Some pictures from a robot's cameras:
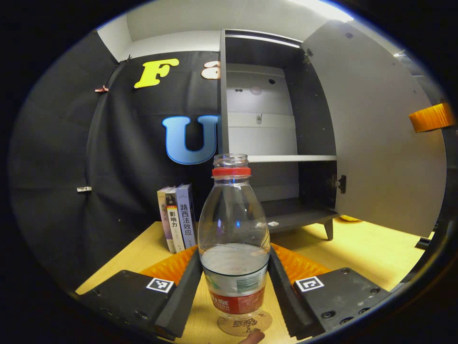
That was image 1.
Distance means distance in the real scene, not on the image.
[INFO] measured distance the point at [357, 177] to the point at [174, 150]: 78.7 cm.
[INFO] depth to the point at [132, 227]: 71.8 cm.
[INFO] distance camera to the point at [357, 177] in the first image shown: 30.8 cm.
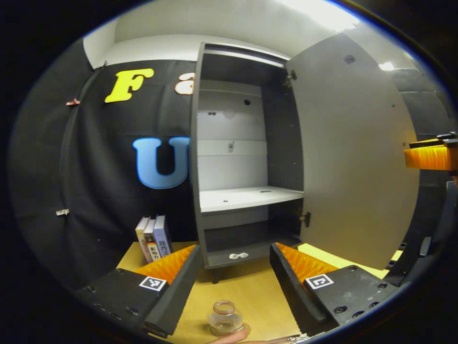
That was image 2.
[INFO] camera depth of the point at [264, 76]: 57.2 cm.
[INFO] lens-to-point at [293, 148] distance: 53.0 cm.
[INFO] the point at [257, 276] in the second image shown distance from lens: 43.4 cm.
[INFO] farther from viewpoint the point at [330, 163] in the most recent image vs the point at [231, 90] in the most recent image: The point at [231, 90] in the most recent image.
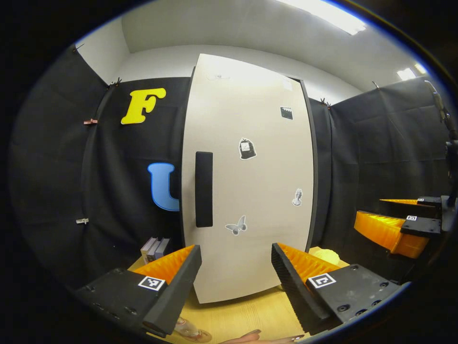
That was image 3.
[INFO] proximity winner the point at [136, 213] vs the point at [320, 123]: The point at [136, 213].
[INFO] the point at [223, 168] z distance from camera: 34.3 cm.
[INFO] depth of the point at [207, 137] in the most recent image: 33.5 cm.
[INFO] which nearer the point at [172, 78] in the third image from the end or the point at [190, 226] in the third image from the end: The point at [190, 226] in the third image from the end.
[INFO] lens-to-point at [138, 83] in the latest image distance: 80.5 cm.
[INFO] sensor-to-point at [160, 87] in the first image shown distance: 73.8 cm.
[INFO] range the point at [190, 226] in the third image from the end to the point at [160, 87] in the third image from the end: 89.3 cm.
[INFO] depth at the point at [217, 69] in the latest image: 34.2 cm.
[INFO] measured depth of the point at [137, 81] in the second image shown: 67.4 cm.
